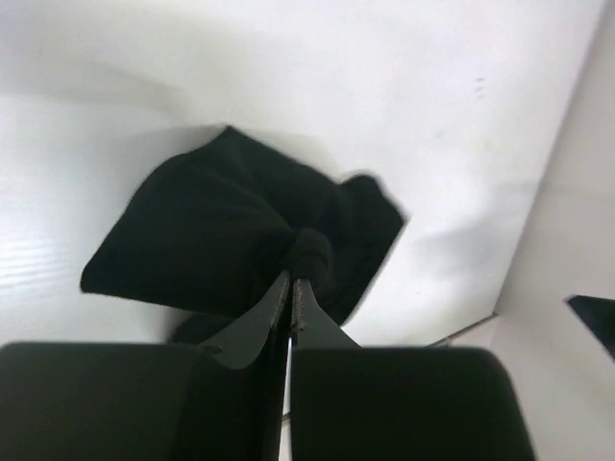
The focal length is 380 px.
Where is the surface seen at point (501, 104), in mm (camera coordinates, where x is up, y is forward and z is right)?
(174, 502, 260)

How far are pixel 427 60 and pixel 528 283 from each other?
0.548m

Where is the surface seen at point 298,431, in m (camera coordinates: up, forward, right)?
(-0.016, 0.030, -0.001)

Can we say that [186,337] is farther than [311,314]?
Yes

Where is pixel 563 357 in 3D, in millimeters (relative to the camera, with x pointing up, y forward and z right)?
(-234, 705, 484)

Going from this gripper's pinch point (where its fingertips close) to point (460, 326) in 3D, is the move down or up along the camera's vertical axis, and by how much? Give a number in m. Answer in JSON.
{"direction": "down", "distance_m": 0.153}

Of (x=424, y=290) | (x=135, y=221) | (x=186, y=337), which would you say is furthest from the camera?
(x=424, y=290)

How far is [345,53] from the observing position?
0.318m

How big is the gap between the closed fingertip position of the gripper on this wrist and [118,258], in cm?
14.7

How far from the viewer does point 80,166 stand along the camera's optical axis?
22.8 cm

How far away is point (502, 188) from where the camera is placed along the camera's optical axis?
1.947ft

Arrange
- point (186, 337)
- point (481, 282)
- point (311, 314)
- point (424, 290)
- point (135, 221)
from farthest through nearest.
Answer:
1. point (481, 282)
2. point (424, 290)
3. point (186, 337)
4. point (135, 221)
5. point (311, 314)

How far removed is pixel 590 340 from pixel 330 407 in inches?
32.70

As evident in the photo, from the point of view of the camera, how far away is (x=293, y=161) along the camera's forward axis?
31.9 centimetres

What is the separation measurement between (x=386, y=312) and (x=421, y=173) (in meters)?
0.192

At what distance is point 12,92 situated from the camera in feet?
0.647

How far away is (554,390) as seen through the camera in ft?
2.375

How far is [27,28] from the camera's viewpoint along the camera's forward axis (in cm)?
19.2

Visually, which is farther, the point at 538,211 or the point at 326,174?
the point at 538,211

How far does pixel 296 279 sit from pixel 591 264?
2.370ft

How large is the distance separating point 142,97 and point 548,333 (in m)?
0.797

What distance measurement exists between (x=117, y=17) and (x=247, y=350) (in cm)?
22.3

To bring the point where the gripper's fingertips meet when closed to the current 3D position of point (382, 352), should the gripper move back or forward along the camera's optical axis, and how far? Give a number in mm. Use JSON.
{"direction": "back", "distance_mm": 116}

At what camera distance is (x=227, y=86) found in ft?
0.873

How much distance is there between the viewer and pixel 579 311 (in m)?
0.370

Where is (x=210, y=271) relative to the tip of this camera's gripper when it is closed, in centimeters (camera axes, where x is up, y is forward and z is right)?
(-0.6, 8.4, -5.4)

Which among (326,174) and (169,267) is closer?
(169,267)
